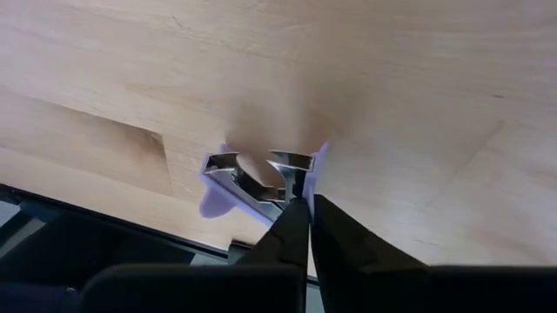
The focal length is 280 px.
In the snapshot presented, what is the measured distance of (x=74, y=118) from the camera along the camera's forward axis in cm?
13.5

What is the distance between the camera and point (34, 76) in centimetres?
12.2

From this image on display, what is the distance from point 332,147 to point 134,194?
0.126 m

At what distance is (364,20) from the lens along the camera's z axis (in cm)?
8.1

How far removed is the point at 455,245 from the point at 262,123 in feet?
0.384

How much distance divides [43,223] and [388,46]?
0.837 feet

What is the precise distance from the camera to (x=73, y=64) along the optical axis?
113 millimetres

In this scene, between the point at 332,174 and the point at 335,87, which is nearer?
the point at 335,87

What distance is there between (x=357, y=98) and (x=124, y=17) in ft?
0.278

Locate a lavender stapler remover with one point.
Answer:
(218, 200)

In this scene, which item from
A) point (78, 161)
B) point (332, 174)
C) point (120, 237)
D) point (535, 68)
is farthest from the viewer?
point (120, 237)

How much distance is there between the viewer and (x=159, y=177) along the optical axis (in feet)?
0.507

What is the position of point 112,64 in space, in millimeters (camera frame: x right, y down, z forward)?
(-66, -37, 110)

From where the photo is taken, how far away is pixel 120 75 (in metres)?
0.112

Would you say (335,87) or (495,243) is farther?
(495,243)

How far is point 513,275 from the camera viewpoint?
34 mm

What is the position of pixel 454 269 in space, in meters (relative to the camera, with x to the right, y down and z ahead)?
(0.022, 0.014, 0.035)

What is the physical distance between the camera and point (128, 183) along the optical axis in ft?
0.538
